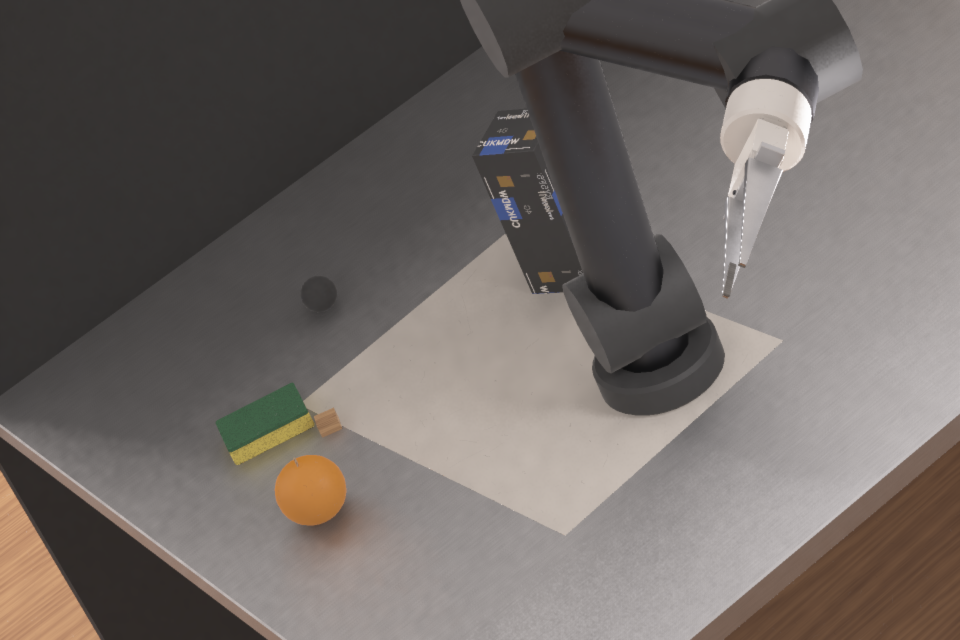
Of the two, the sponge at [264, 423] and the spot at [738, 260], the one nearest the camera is the spot at [738, 260].
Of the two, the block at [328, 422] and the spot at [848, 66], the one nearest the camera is the spot at [848, 66].
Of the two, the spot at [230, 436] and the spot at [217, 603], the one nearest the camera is the spot at [230, 436].
